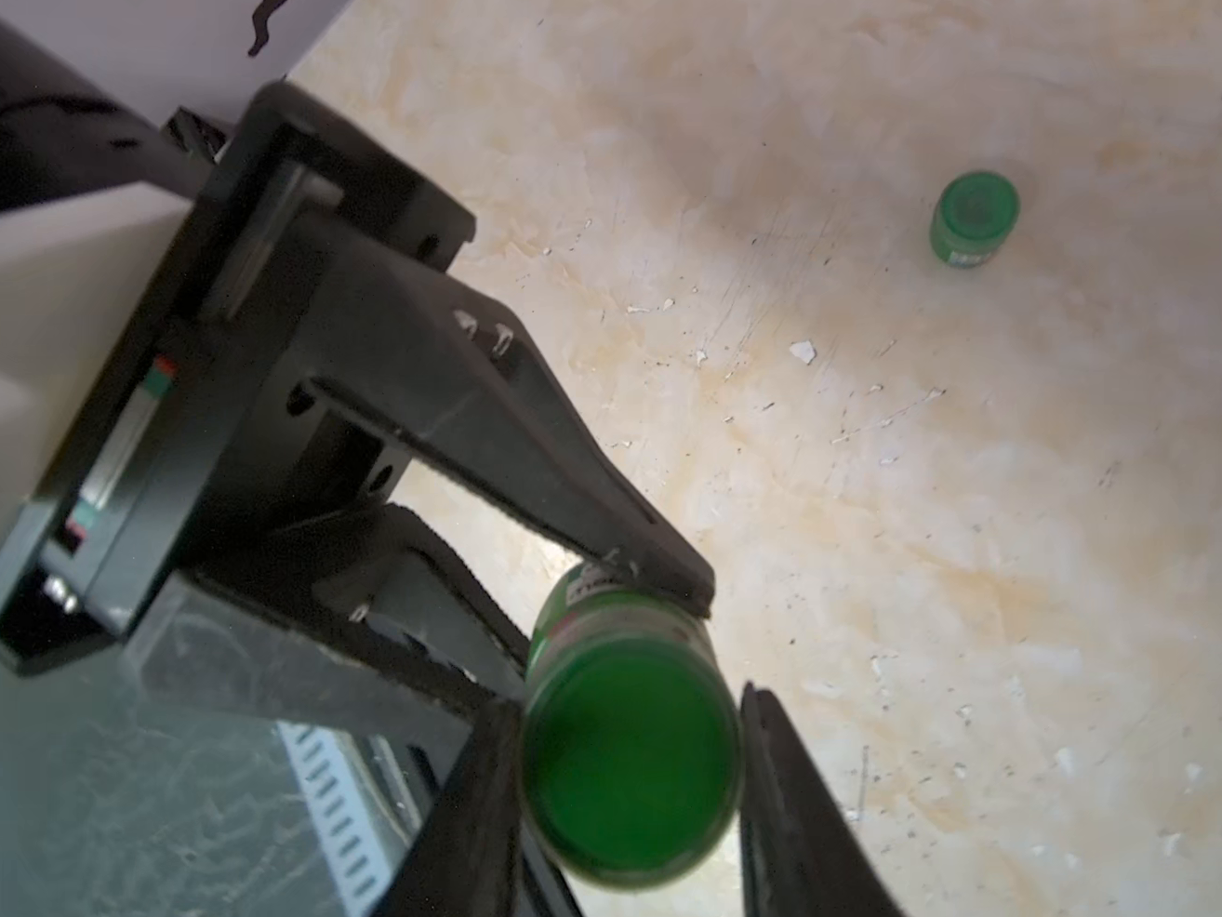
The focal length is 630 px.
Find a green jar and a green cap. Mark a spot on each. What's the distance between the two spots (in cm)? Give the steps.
Green jar: at (633, 732), depth: about 8.8 cm
Green cap: at (980, 205), depth: about 28.4 cm
Offset in the image plane: about 20.1 cm
Depth offset = 28.4 - 8.8 = 19.6 cm
Straight-line distance = sqrt(offset in the image plane^2 + depth offset^2) = sqrt(20.1^2 + 19.6^2) = 28.1 cm
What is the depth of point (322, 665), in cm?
9.6
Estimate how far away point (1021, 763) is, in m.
0.27
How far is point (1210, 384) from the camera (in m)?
0.27
